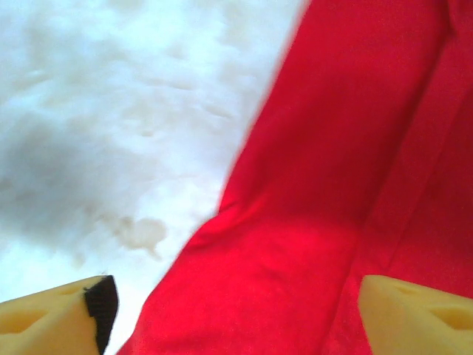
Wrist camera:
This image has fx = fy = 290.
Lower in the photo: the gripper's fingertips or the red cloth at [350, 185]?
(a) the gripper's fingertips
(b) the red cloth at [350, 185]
a
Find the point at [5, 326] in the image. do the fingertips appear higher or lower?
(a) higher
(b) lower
a
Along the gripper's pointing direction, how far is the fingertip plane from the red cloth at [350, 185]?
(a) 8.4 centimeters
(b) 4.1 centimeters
a
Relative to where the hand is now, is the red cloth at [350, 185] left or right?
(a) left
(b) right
b
